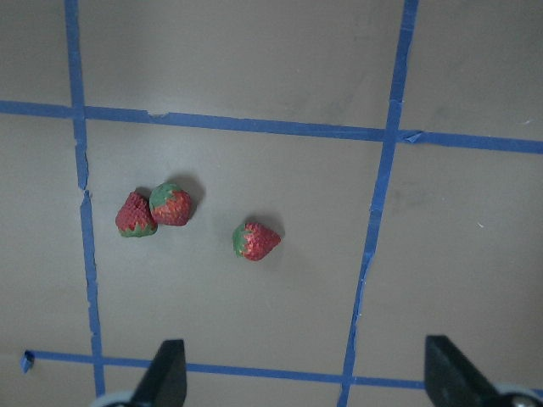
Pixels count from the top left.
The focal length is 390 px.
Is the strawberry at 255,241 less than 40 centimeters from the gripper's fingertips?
Yes
